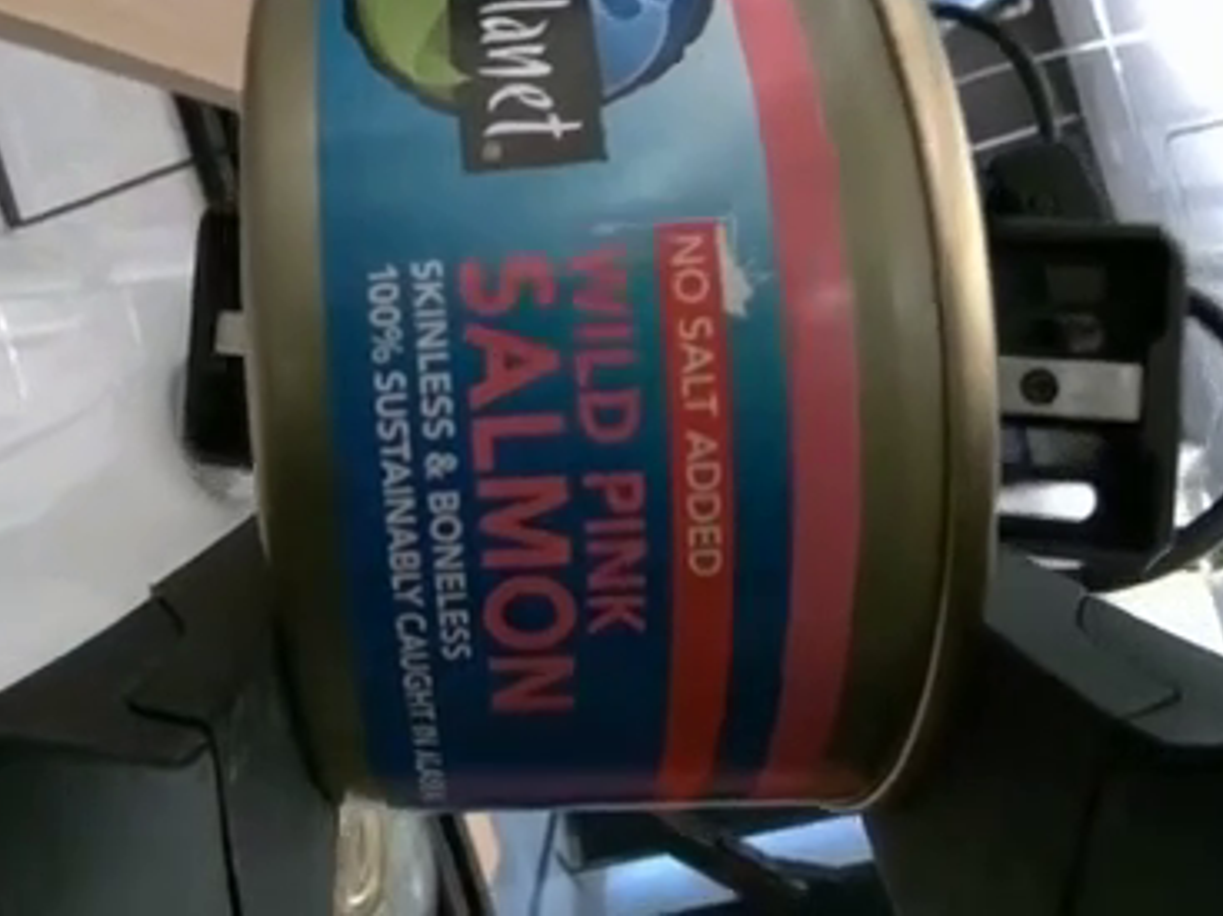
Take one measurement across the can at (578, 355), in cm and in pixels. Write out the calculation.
Real span ≈ 4.8 cm
Endpoints: (252, 385), (993, 318)
Apparent span = √((993 − 252)² + (385 − 318)²) = 744 px
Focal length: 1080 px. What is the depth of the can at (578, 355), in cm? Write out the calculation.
Depth = focal length × real span ÷ apparent span = 1080 × 4.8 ÷ 744 = 7.0 cm
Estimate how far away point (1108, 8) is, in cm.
355.2
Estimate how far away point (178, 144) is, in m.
0.709
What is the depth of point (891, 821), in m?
0.080
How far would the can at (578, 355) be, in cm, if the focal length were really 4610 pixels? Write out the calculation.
Depth = focal length × real span ÷ apparent span = 4610 × 4.8 ÷ 744 = 29.7 cm
